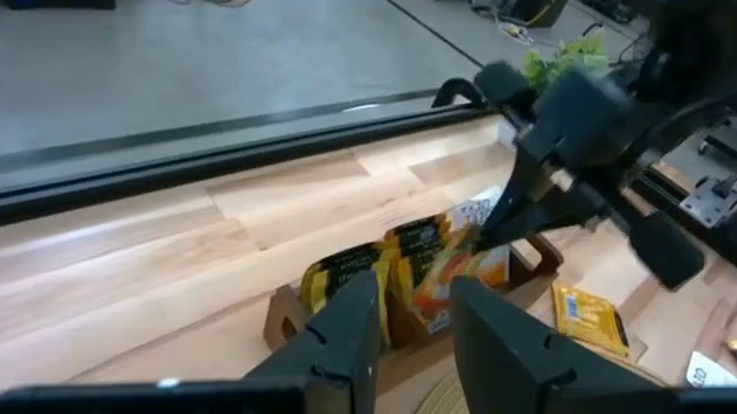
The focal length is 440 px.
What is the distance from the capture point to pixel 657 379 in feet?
1.289

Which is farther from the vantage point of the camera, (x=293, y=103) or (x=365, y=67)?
(x=365, y=67)

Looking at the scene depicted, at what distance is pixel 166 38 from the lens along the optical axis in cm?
231.5

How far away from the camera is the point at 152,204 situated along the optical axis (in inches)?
14.90

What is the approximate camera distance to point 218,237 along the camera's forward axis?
37.3cm

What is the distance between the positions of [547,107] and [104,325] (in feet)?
1.016

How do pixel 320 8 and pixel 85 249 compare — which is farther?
pixel 320 8

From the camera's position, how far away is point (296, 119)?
2.126m

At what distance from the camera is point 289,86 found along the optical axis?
2.324 meters

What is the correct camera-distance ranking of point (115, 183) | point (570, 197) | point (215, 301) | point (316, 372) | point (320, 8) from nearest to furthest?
1. point (316, 372)
2. point (570, 197)
3. point (215, 301)
4. point (115, 183)
5. point (320, 8)

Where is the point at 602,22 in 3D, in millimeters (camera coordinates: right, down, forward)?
(2420, -1911, 4519)

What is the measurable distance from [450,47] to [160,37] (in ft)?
6.771

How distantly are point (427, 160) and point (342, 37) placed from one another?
2.663 metres

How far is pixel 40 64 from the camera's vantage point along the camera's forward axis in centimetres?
186.7

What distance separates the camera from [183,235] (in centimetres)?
36.4

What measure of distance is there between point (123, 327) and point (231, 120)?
1786 millimetres

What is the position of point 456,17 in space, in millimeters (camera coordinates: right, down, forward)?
(775, -1682, 3917)

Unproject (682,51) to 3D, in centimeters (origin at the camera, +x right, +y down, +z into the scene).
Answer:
(17.0, -8.4, 23.4)

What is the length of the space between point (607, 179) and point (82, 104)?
2001 mm

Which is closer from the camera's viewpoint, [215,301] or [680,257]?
[680,257]

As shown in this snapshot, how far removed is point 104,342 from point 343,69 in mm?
2534

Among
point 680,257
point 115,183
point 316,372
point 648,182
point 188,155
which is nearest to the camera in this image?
point 316,372

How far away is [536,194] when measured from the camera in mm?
298
